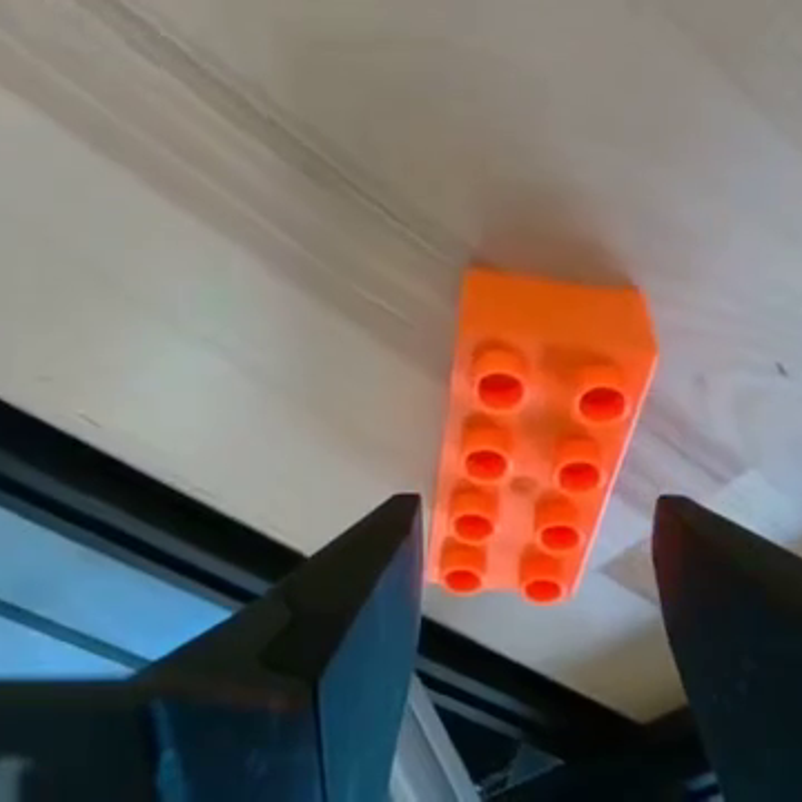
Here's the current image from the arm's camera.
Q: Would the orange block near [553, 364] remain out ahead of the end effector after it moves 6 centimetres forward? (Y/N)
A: N
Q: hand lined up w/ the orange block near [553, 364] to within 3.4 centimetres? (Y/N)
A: Y
